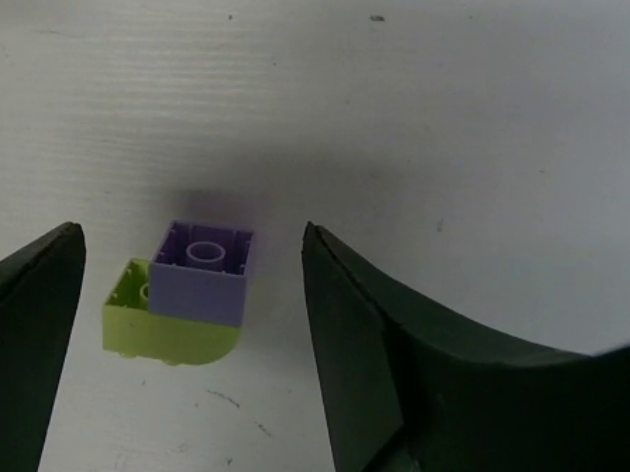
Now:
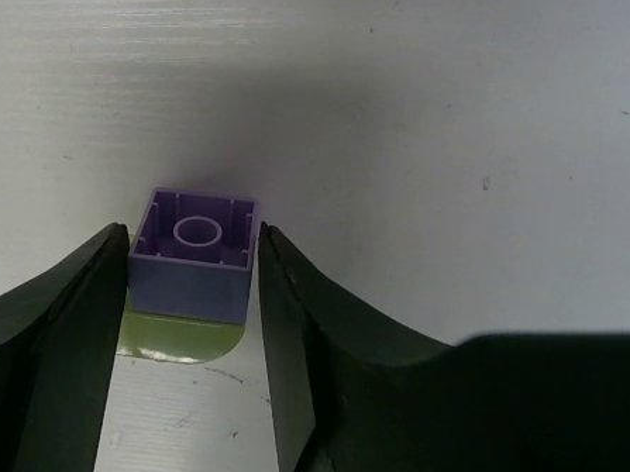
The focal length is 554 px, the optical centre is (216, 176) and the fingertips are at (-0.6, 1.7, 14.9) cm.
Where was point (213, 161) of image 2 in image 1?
[220, 200]
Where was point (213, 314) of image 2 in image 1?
[215, 318]
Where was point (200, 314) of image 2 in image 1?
[205, 317]
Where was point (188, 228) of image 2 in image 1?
[198, 249]
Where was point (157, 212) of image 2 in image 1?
[174, 236]
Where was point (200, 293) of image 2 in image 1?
[207, 298]
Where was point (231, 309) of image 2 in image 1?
[231, 313]
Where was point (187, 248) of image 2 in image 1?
[197, 262]
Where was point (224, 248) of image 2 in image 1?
[227, 267]
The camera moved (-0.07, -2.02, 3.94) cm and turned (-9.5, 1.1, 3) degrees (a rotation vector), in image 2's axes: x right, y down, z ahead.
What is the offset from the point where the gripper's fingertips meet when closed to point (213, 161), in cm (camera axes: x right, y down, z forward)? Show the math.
Same point in image 1: (220, 200)
Lens distortion: small
Corrected for the turn = (220, 200) rotated by (9.5, -1.1, -3) degrees = (208, 108)
Disparity in y = 108 - 161 = -53 px
Pixels from centre = 108 - 176 = -68 px
Depth = (focal length · move down - pixels from centre · move ahead) / disparity = (554 · (-2.02) - (-68) · 3.94) / (-53) = (-1119.08 - (-267.92)) / (-53) = -851.16 / (-53) = 16.1 cm
Right of the camera = (x - centre x) · depth / focal length = (213 - 216) · 16.1 / 554 = -0.1 cm
Down from the camera = (y - centre y) · depth / focal length = (161 - 176) · 16.1 / 554 = -0.4 cm
From the fingertips = (right, down, depth) - fingertips = (-0.1, -0.4, 16.1) - (-0.6, 1.7, 14.9) = (0.5, -2.1, 1.2) cm
Between the fingers? no
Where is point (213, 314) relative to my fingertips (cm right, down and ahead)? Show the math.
Same point in image 1: (215, 318)
Lens distortion: small
Corrected for the turn = (215, 318) rotated by (9.5, -1.1, -3) degrees = (209, 223)
Disparity in y = 223 - 314 = -91 px
Pixels from centre = 223 - 176 = 47 px
Depth = (focal length · move down - pixels from centre · move ahead) / disparity = (554 · (-2.02) - 47 · 3.94) / (-91) = (-1119.08 - 185.18) / (-91) = -1304.26 / (-91) = 14.3 cm
Right of the camera = (x - centre x) · depth / focal length = (213 - 216) · 14.3 / 554 = -0.1 cm
Down from the camera = (y - centre y) · depth / focal length = (314 - 176) · 14.3 / 554 = 3.6 cm
From the fingertips = (right, down, depth) - fingertips = (-0.1, 3.6, 14.3) - (-0.6, 1.7, 14.9) = (0.5, 1.9, -0.6) cm
Between the fingers? yes
